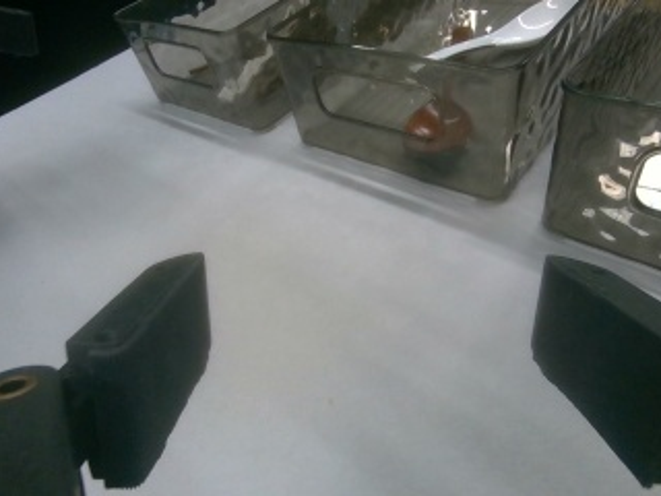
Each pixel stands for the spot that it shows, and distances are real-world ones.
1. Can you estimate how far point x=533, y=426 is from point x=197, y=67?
~0.312 metres
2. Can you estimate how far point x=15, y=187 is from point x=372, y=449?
~0.351 metres
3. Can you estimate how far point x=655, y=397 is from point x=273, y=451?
~0.142 metres
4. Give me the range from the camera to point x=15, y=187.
~0.357 metres
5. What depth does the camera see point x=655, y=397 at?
~0.067 metres
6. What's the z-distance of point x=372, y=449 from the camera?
~0.168 metres
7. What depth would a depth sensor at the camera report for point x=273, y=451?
~0.175 metres
